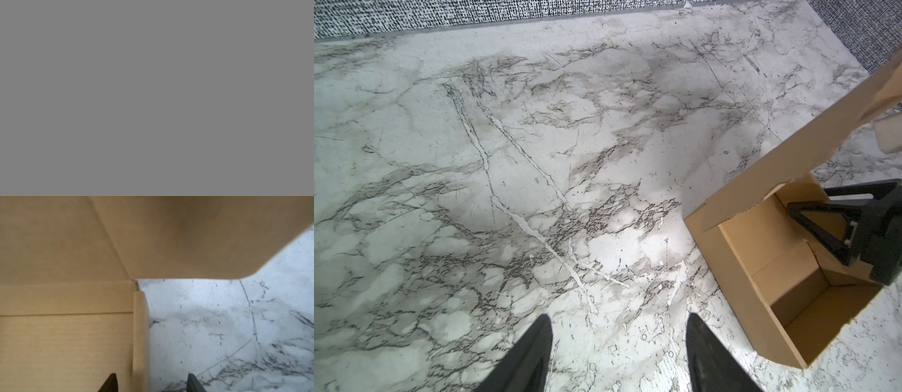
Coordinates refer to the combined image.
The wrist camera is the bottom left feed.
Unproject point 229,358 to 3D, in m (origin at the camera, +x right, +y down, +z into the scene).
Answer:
(0.054, 0.046, 0.112)

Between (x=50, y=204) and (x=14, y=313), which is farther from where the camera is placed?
(x=14, y=313)

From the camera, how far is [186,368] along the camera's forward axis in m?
0.112

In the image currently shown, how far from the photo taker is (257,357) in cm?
11.2

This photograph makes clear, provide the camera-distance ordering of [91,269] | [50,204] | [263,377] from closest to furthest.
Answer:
[50,204], [91,269], [263,377]

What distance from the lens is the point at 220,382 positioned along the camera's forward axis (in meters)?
0.108

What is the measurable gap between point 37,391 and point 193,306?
5.40 inches

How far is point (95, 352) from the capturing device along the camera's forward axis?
0.382 ft

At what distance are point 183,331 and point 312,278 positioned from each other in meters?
0.114

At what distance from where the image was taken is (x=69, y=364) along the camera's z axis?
0.115 m

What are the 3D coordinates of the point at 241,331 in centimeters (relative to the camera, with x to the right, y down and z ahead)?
(6.6, 2.8, 11.7)

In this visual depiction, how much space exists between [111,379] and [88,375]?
4.1cm

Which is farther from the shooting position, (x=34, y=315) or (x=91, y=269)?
(x=34, y=315)

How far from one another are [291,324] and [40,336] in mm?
202

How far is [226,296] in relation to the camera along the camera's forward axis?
125mm

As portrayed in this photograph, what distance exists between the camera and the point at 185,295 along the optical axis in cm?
12.7

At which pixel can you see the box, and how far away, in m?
(50, 354), 0.118 m

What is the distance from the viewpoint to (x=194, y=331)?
0.390 ft
